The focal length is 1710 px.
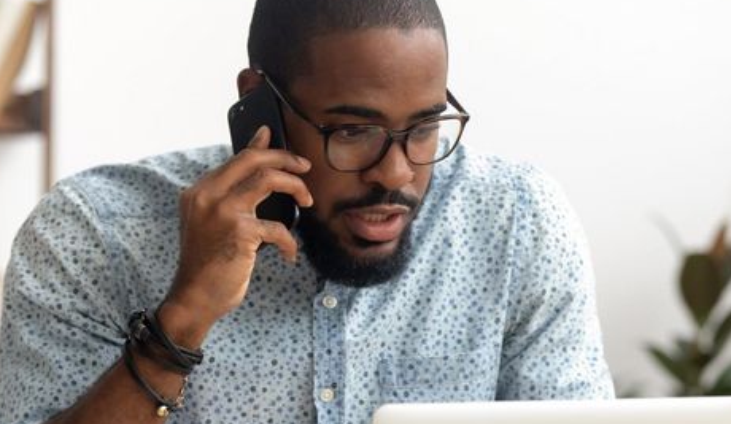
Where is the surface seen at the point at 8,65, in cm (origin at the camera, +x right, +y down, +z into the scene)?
(-64, -26, 308)

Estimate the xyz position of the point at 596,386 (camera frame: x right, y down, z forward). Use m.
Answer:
(0.25, 0.19, 1.89)

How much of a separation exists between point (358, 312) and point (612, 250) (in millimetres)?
1567

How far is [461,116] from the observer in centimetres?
174

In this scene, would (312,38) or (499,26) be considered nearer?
(312,38)

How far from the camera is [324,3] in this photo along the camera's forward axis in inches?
69.1

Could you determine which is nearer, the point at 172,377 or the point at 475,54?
the point at 172,377

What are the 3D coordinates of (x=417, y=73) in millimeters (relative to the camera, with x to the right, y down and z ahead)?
(52, -138, 1709)

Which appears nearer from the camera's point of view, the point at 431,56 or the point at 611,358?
the point at 431,56

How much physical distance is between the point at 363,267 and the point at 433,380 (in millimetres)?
167

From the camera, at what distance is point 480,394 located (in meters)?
1.89

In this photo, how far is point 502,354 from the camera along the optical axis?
1920mm

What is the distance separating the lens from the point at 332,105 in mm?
1711

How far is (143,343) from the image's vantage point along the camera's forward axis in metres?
1.68

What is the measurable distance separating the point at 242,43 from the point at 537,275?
4.79 feet

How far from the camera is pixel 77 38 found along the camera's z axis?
324 cm

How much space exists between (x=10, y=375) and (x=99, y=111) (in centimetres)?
148

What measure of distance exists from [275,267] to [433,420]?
26.3 inches

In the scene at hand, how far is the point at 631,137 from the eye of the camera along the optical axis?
133 inches

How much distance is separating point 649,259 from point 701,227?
0.13 m

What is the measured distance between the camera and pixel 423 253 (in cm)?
193
